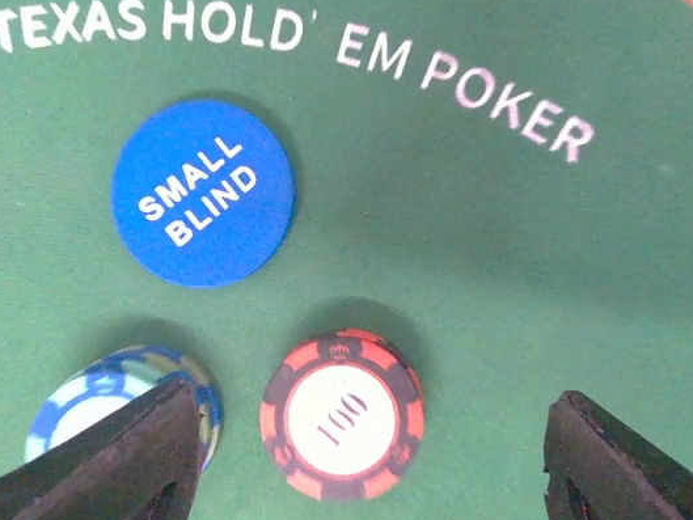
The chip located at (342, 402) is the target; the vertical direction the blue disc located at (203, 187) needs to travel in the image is down.
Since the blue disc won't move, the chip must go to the left in the image to meet it.
